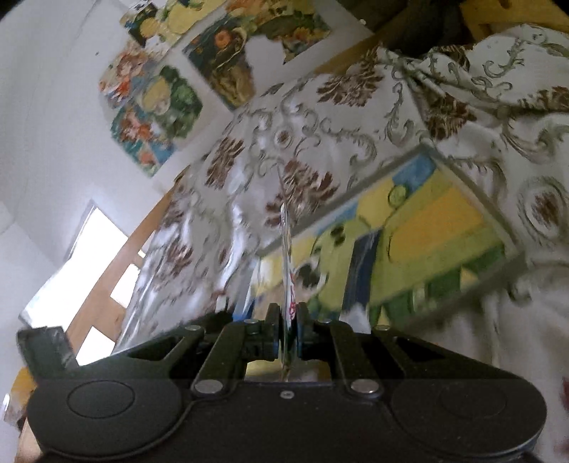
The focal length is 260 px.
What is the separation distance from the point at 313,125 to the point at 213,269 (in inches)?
15.36

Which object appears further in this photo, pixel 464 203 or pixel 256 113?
pixel 256 113

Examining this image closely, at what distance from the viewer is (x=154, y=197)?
4.229 feet

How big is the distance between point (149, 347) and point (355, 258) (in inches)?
11.52

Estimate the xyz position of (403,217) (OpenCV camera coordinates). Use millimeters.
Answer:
(149, -37, 318)

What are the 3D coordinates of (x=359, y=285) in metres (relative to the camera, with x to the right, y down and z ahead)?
(0.082, 0.045, 0.293)

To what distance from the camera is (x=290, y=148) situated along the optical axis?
575 millimetres

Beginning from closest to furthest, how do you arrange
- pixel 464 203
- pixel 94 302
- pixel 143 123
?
pixel 464 203 → pixel 94 302 → pixel 143 123

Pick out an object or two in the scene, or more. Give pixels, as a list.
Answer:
- window (96, 270)
- packet (286, 249)

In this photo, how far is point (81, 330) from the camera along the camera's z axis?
50.6 cm

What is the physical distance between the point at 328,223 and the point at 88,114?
141.1 cm

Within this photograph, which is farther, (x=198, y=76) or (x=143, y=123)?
(x=143, y=123)

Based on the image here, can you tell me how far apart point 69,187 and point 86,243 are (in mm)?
470

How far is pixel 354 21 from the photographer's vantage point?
0.723 meters

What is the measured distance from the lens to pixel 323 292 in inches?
13.24

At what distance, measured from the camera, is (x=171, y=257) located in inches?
25.85

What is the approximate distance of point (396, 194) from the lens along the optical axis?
353 mm

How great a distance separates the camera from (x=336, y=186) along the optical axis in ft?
1.598
